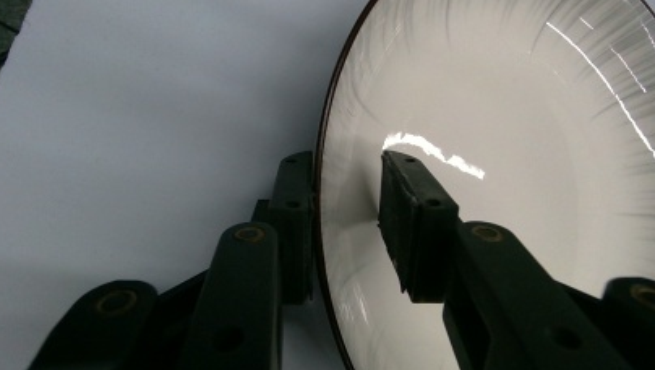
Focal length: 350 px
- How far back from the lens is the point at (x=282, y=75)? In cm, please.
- 10.8 cm.
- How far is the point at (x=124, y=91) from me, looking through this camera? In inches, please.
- 3.6 in.
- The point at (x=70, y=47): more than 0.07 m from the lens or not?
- Yes.
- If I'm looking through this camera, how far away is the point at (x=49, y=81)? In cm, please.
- 8.4 cm.
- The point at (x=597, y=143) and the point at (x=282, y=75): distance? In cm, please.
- 14.4 cm.
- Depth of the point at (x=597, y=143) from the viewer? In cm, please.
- 15.7 cm.
